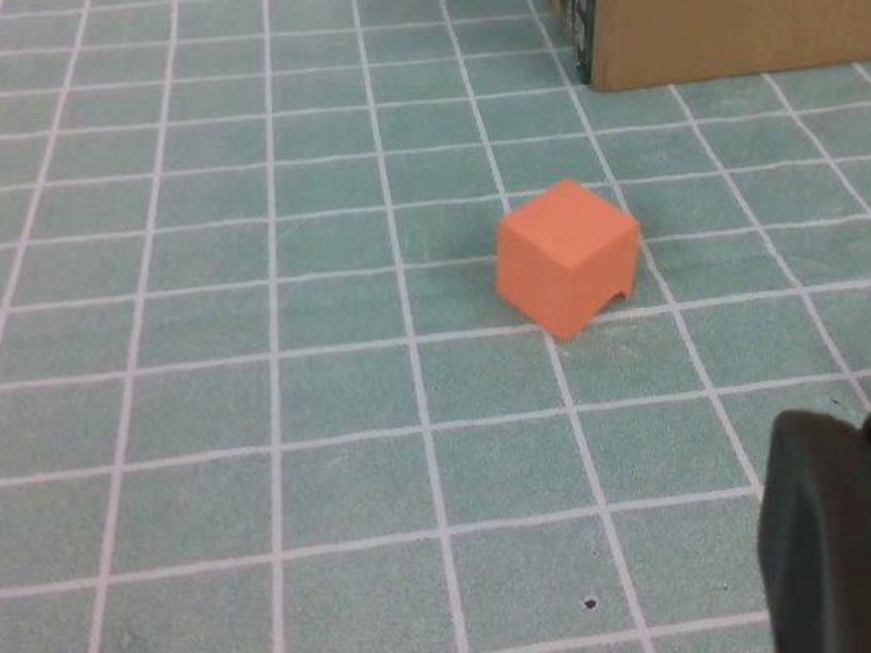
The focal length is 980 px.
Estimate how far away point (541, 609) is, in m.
0.273
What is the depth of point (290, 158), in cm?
43.9
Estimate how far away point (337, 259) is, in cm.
38.6
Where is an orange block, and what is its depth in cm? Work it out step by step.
Location: (565, 256)
Edge pixels: (523, 312), (606, 201)
Size in pixels = √((606 - 523)² + (312 - 201)²) = 139 px
Actual size ≈ 5.0 cm
Distance = focal length × actual size / size in pixels = 980 × 5.0 / 139 = 35.3 cm
